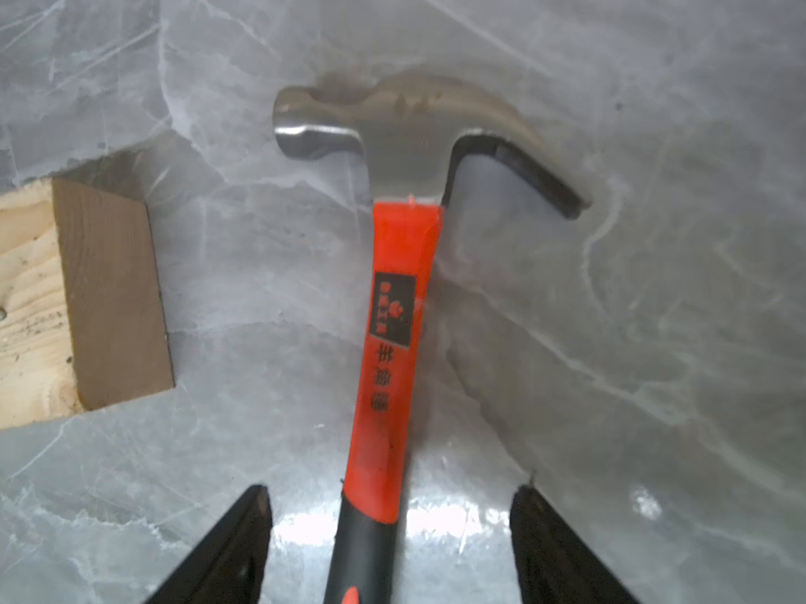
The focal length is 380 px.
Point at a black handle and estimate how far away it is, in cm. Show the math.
Pixel: (362, 557)
Endpoints: (331, 561), (392, 572)
Span in pixels = √((392 − 331)² + (572 − 561)²) = 62 px
Real span ≈ 2.1 cm
Distance = focal length × real span ÷ span in pixels = 380 × 2.1 ÷ 62 = 12.9 cm
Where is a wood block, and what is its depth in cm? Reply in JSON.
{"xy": [45, 253], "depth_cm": 13.0}
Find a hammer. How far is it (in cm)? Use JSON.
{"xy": [422, 119], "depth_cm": 12.3}
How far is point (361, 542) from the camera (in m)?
0.127
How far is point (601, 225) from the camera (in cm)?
12.5
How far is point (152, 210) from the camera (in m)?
0.168
